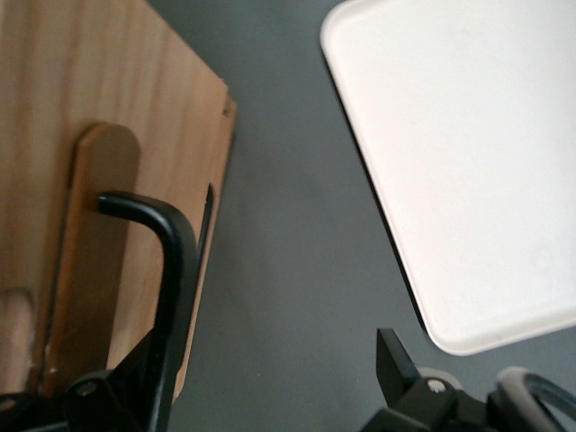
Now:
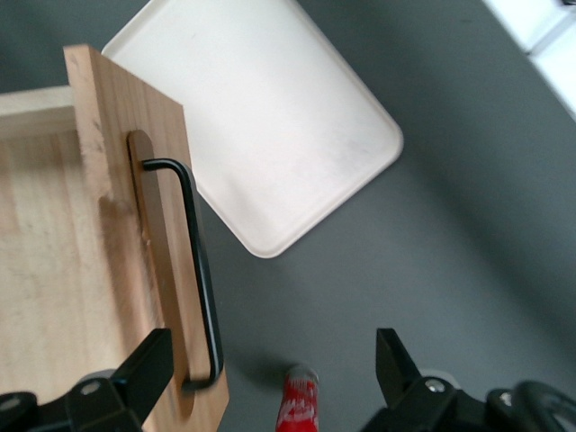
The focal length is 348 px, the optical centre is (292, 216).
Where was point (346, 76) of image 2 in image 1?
out of view
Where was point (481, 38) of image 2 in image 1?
out of view
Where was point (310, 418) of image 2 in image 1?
out of view
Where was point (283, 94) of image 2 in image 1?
[557, 152]
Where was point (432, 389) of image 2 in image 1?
on the gripper
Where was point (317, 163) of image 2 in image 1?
[563, 256]
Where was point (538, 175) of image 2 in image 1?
out of view
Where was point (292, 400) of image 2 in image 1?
out of view
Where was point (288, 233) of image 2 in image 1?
[485, 329]
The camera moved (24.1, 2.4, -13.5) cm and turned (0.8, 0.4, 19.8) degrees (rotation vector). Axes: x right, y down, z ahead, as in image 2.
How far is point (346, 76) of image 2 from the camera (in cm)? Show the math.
In image 1: out of view, so can't triangulate
Depth ≈ 47.5 cm
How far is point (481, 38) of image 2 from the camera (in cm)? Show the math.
In image 1: out of view, so can't triangulate
Depth ≈ 45.6 cm
